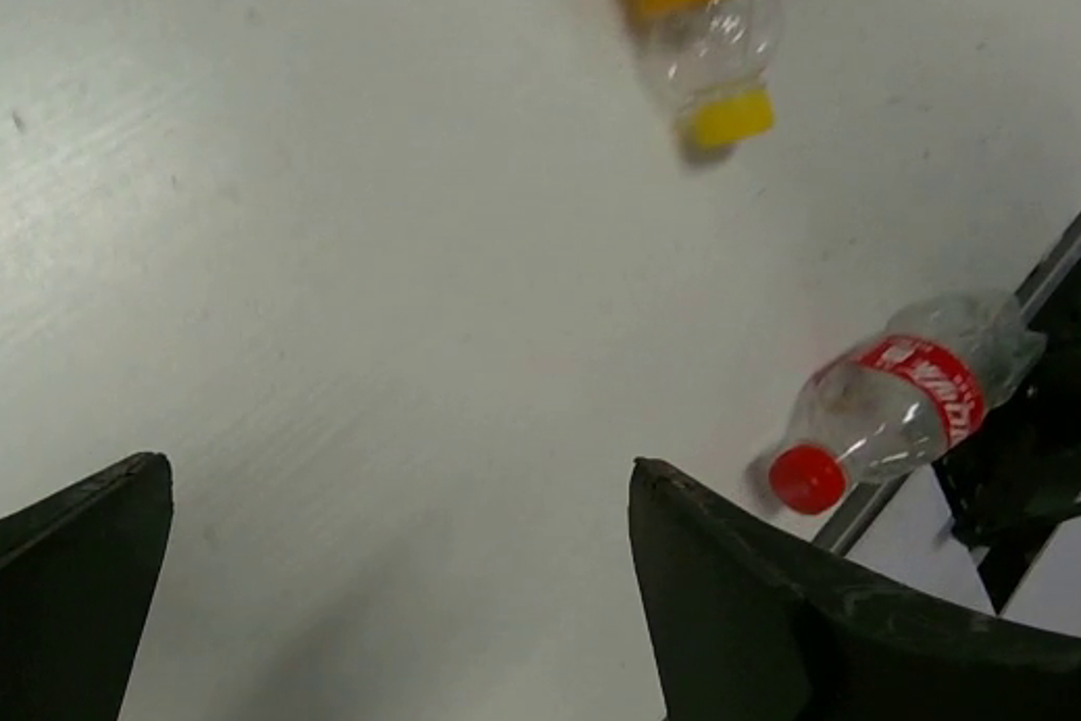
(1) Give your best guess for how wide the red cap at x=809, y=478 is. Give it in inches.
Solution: Roughly 1.1 in
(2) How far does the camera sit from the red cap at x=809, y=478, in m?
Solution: Roughly 0.358 m
